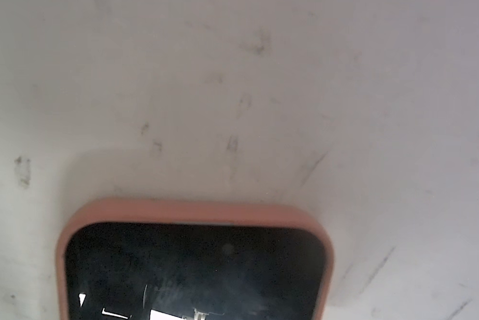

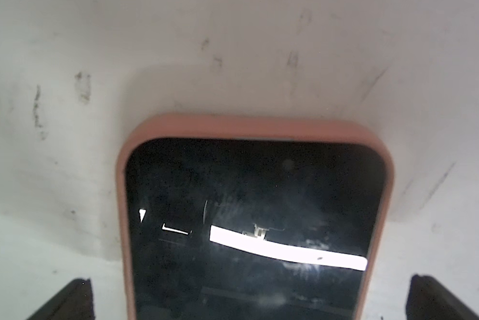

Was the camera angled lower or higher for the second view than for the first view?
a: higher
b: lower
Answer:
b
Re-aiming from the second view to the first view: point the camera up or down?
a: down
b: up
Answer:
b
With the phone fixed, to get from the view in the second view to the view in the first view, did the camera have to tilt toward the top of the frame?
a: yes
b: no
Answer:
a
